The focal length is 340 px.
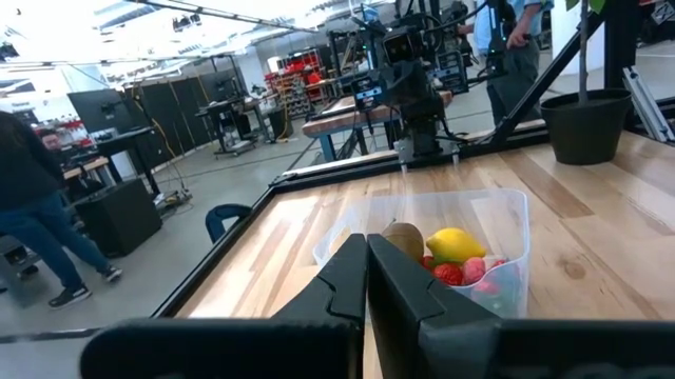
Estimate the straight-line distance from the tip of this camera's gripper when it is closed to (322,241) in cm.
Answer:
40.0

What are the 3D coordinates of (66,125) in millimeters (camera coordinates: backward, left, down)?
(-3485, 2822, -693)

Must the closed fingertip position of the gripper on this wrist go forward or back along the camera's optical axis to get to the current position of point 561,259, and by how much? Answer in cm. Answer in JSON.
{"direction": "forward", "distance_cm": 25.8}

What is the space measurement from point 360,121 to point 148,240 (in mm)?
2399

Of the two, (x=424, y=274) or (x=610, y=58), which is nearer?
(x=424, y=274)

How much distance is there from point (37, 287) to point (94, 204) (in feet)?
2.660

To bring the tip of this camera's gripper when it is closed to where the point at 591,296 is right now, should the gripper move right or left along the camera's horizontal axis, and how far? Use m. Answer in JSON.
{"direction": "right", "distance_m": 0.220}

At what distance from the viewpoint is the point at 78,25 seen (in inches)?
162.79

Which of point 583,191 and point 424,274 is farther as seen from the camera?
point 583,191

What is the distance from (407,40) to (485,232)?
32.0 centimetres

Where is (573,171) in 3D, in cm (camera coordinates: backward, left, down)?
(-56.6, -39.0, -3.6)

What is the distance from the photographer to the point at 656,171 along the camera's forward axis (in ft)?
1.640

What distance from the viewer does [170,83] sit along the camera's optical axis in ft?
15.260

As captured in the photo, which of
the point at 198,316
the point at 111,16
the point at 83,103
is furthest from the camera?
the point at 111,16

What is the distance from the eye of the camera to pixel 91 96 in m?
3.576

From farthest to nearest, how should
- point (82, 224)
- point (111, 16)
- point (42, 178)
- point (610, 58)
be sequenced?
point (111, 16) > point (82, 224) > point (42, 178) > point (610, 58)

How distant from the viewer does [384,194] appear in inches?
26.83

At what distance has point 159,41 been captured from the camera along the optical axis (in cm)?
450.3

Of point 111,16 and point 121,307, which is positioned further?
point 111,16

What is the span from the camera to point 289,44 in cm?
472.2

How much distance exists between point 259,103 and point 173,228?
7.444 ft

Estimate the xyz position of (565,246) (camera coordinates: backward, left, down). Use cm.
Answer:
(-38.6, -25.7, 6.2)

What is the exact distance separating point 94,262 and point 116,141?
1.568 metres

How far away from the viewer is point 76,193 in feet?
10.446

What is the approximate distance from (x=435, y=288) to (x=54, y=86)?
5526mm

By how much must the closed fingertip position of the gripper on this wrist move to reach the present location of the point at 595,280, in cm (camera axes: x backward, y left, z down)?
(-21.6, -23.6, 6.6)

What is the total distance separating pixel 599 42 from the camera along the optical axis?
2.184 feet
